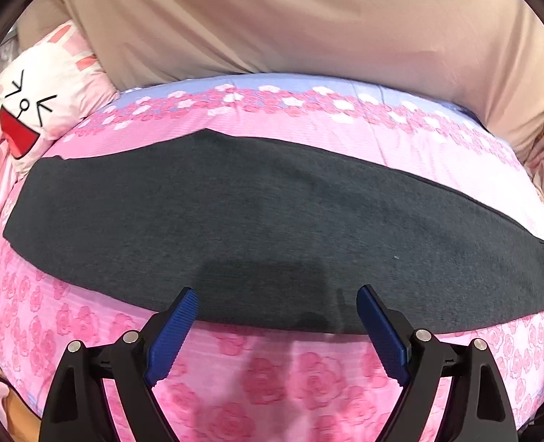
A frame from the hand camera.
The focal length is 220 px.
From the camera's point of view, is the point at (267,176) or the point at (239,313) farther away?

the point at (267,176)

From the camera's point of view, is the point at (180,199) or the point at (344,91) farther away?

the point at (344,91)

From the camera's point of view, is the point at (405,177) or the point at (101,203) farther away?

the point at (405,177)

how far is the pants at (262,221) from the point at (101,203) in real life

179 millimeters

If I drew a straight line from the point at (295,188) to the point at (405,177), how long would it be?

135 millimeters

what is distance between the point at (267,176) and the point at (344,91)

309 millimeters

So how far away from us is the pants at (262,221) in this picture?

187 millimeters

